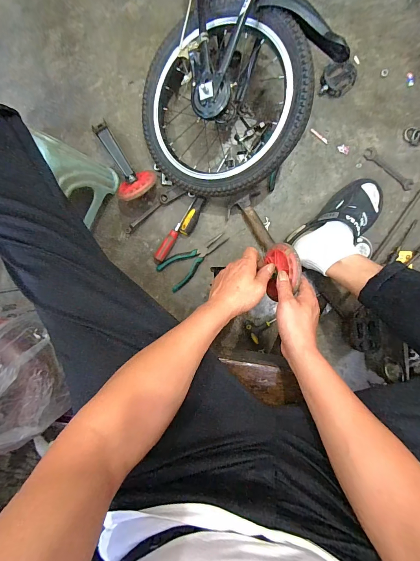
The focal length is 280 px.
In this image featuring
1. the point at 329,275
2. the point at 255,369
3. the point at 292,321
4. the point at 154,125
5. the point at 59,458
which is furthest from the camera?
the point at 154,125

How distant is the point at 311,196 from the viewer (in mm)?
716

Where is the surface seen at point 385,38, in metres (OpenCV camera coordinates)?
(0.425, -0.584, 0.673)

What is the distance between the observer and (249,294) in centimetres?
44.1

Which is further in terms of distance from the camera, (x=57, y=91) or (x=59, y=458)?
(x=57, y=91)

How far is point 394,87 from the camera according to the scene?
2.244 ft

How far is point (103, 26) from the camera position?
67.9cm

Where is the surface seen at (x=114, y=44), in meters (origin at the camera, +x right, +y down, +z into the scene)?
(-0.237, -0.583, 0.683)

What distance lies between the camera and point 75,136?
0.71 metres

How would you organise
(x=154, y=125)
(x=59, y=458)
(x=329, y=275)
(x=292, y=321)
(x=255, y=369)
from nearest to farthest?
(x=59, y=458), (x=292, y=321), (x=255, y=369), (x=329, y=275), (x=154, y=125)

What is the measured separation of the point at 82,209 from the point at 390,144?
0.76m

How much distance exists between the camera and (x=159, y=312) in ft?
1.51

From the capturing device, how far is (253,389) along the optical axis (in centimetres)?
46.6

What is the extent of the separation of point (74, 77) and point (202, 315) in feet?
2.33

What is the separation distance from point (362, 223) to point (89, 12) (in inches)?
32.87

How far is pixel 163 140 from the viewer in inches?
26.06

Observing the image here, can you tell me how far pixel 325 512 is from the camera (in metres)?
0.31

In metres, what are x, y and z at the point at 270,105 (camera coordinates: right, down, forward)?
(0.151, -0.437, 0.698)

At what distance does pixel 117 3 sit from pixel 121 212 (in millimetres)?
503

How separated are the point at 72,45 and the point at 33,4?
0.471 feet

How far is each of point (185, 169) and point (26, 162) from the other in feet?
1.01

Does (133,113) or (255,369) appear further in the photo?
(133,113)

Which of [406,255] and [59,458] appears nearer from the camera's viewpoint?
[59,458]
